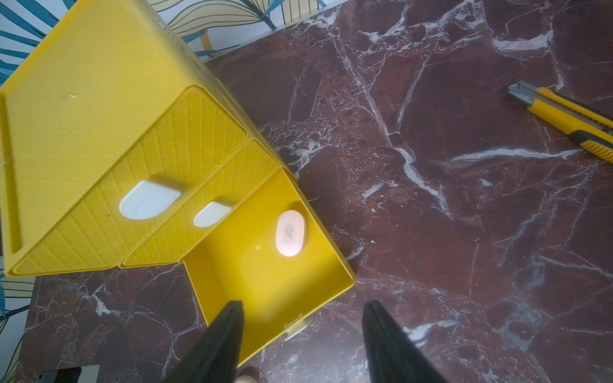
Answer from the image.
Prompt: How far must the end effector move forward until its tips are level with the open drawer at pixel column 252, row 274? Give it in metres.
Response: 0.18

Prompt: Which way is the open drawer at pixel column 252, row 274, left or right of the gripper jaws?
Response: left

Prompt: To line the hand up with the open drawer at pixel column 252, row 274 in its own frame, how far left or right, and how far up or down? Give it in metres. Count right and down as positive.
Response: [-0.08, 0.17]

